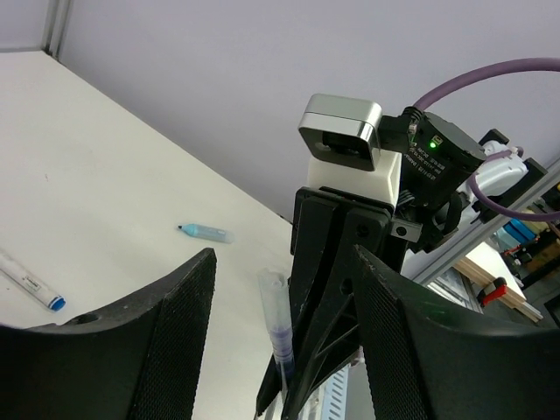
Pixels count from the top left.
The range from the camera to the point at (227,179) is 30.3 inches.
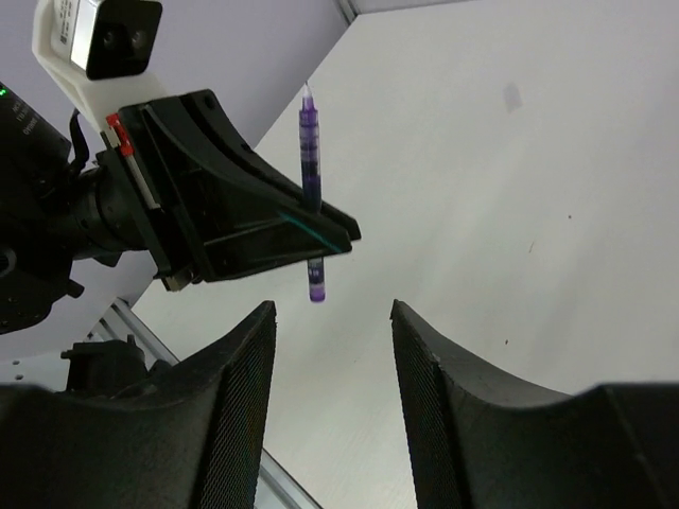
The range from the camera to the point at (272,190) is 8.5 inches.
